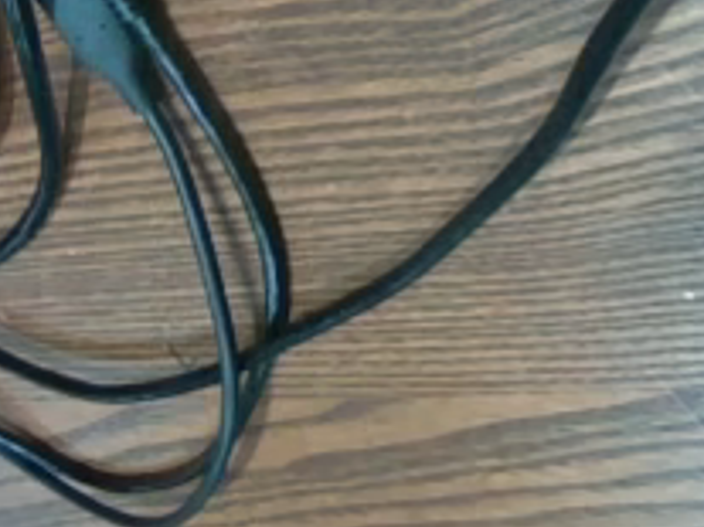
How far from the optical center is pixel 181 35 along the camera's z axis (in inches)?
9.36

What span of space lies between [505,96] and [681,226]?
4.0cm

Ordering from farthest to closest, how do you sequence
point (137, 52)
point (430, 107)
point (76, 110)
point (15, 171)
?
point (15, 171) > point (76, 110) > point (137, 52) > point (430, 107)

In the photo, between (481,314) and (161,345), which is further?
(161,345)

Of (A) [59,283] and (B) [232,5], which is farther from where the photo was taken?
(A) [59,283]

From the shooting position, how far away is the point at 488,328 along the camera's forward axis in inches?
9.16

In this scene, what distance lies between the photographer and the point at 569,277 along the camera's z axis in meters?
0.215

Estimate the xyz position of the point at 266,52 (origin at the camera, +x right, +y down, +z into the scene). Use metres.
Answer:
(-0.015, -0.041, 0.228)

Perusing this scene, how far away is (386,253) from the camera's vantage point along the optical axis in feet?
0.779

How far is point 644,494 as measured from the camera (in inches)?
9.15

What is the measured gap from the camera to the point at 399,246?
0.771 feet

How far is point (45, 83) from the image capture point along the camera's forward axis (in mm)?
265

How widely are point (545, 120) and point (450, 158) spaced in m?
0.023

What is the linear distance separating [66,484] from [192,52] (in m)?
0.164

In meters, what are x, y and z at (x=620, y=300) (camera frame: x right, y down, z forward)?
(0.053, 0.007, 0.211)

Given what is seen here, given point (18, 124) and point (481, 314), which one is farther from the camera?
point (18, 124)

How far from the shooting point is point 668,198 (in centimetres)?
19.5

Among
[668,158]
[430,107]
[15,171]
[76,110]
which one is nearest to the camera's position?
[668,158]

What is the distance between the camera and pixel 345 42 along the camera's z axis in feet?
0.712

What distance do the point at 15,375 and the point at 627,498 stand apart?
183 mm

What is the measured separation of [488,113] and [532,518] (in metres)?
0.102

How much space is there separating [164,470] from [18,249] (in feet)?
0.237

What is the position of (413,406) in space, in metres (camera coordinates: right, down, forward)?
(0.015, 0.033, 0.256)
